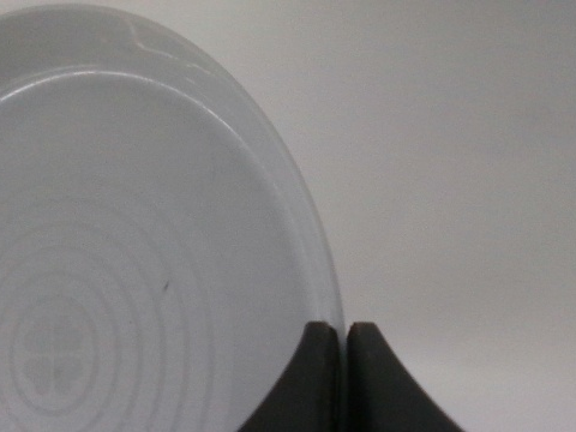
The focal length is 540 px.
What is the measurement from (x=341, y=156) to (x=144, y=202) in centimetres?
13.0

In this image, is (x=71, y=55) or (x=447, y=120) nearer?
(x=71, y=55)

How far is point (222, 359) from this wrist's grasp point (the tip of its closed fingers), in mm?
41

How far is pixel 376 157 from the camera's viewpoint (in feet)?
0.852

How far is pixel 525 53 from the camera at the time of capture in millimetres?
253

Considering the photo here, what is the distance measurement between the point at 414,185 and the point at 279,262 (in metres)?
0.122

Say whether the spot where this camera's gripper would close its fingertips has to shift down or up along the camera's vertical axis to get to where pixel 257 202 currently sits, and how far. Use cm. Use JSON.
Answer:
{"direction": "up", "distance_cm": 3.6}

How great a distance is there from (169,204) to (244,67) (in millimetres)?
165

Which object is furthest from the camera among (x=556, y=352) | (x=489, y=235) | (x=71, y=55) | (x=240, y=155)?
(x=489, y=235)

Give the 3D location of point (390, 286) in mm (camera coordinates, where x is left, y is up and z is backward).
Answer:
(-45, -31, -238)

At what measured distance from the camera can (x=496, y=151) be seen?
0.242m

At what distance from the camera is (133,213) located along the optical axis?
6.23 inches

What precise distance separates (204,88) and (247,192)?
17.1 centimetres

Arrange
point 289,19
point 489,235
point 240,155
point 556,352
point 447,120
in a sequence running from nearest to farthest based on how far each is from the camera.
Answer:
1. point 240,155
2. point 556,352
3. point 489,235
4. point 447,120
5. point 289,19

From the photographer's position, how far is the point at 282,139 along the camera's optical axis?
0.915 ft

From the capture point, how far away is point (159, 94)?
162 mm

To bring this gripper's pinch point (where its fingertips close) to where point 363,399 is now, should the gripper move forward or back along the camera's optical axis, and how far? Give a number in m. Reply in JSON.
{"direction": "back", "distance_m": 0.029}

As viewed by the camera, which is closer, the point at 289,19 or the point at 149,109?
the point at 149,109

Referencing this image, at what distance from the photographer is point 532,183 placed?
0.233 metres

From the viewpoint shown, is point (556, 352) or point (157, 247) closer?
point (157, 247)

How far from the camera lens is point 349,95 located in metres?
0.275

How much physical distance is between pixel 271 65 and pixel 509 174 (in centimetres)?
13.7

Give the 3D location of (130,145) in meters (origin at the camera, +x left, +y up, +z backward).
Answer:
(0.046, 0.021, -0.162)

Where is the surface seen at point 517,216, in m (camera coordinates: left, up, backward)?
(-0.099, 0.000, -0.231)

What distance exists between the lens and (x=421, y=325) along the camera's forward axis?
228 millimetres

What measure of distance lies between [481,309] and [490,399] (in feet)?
0.116

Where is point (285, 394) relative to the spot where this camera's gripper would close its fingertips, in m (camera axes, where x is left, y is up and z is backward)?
(0.011, 0.005, 0.033)
